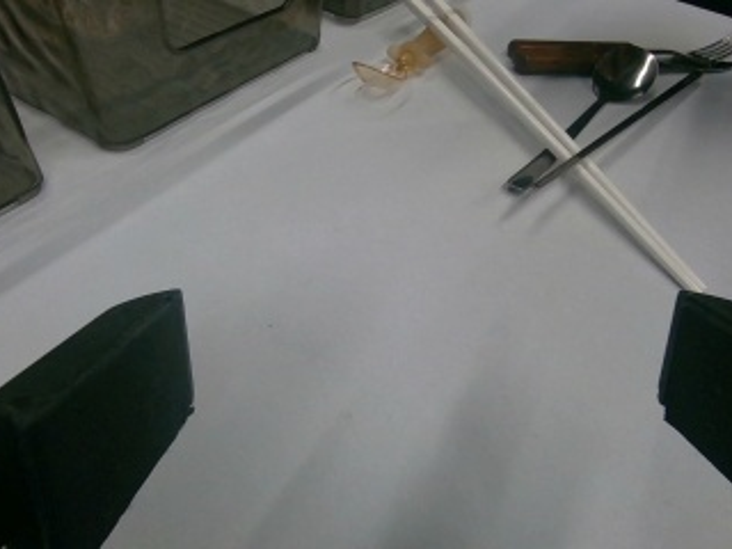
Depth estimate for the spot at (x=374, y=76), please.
roughly 0.28m
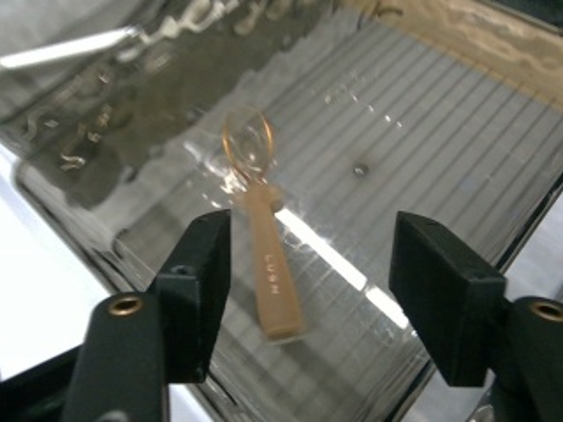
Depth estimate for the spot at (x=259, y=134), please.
roughly 0.23m
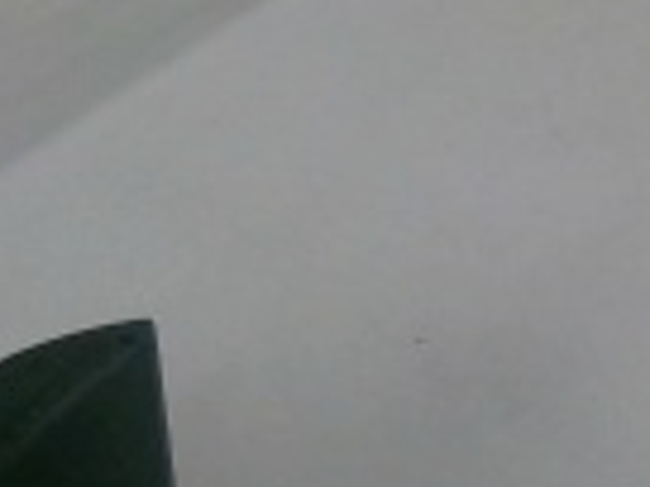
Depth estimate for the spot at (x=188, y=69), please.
roughly 0.20m
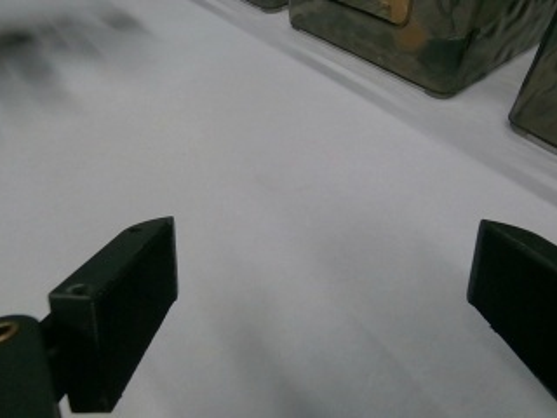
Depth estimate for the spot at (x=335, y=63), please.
roughly 0.25m
